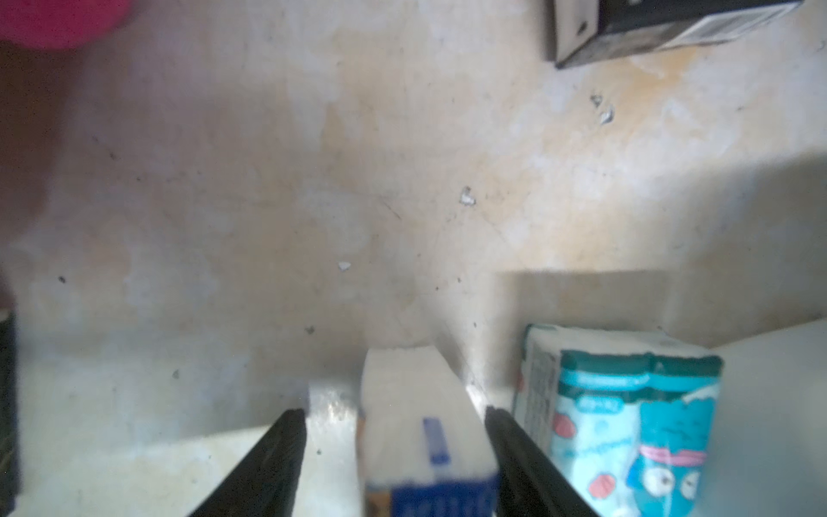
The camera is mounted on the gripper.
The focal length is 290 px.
Work out whether, in its camera frame, the gripper shifts up or down to point straight at the storage box at pixel (601, 29). Needs to go up.
So how far away from us is the storage box at pixel (601, 29) in this picture, in cm? 7.2 cm or so.
Where's the storage box at pixel (601, 29) relative to the claw, left or right? For the storage box at pixel (601, 29), it's right.
